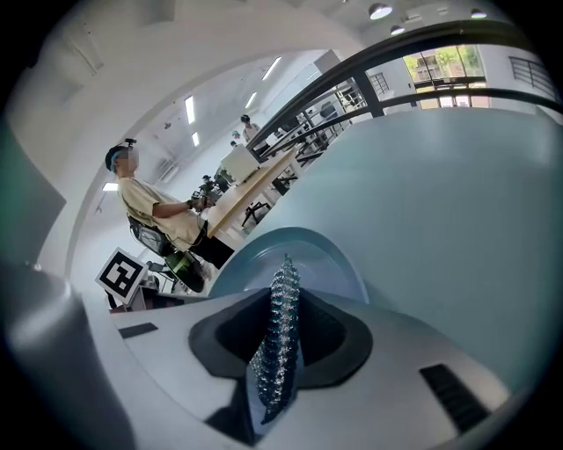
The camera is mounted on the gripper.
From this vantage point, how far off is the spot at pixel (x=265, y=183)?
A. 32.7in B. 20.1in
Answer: A
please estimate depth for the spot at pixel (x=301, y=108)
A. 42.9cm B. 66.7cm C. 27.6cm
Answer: B
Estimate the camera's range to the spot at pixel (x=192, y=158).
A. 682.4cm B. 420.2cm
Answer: B
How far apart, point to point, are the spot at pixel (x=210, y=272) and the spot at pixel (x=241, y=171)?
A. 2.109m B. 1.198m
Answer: A
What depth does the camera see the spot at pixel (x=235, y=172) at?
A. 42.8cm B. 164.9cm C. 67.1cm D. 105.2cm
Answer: D
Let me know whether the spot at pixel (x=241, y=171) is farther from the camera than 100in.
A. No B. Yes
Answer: A
